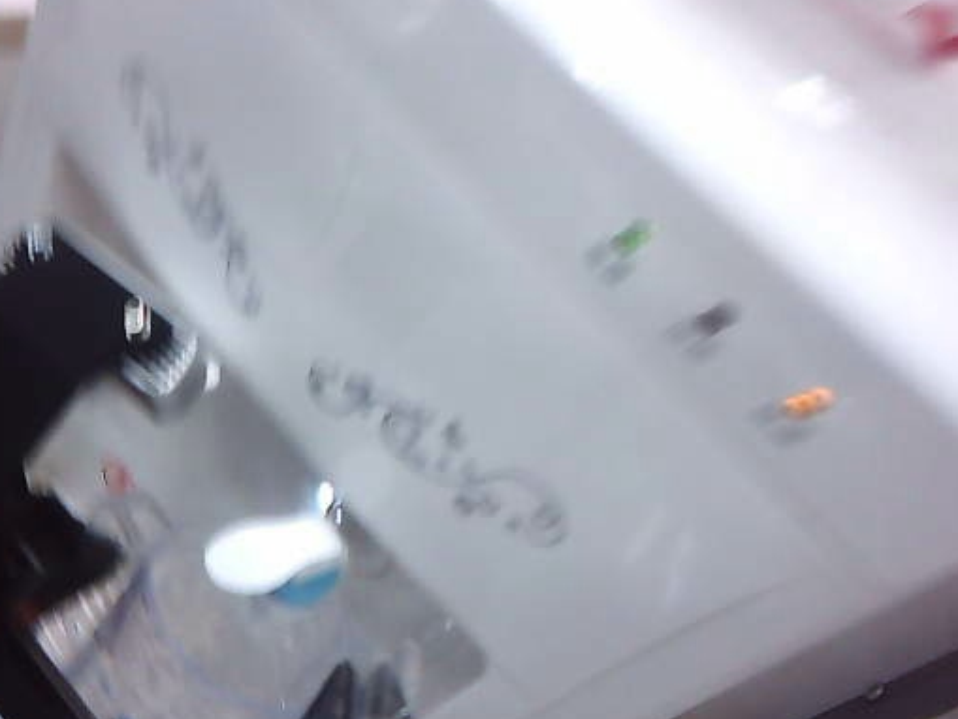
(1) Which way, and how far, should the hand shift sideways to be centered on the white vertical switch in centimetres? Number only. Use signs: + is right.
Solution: -4.0
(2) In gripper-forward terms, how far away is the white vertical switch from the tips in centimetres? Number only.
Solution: 12.0
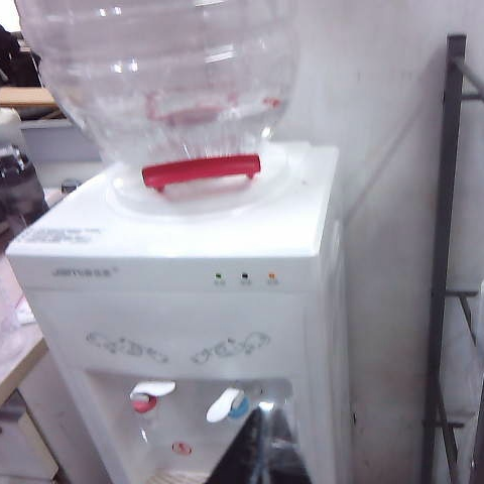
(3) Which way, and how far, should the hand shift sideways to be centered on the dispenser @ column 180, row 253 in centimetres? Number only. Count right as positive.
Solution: -10.7
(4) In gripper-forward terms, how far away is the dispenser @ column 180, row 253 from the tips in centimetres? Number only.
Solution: 27.4
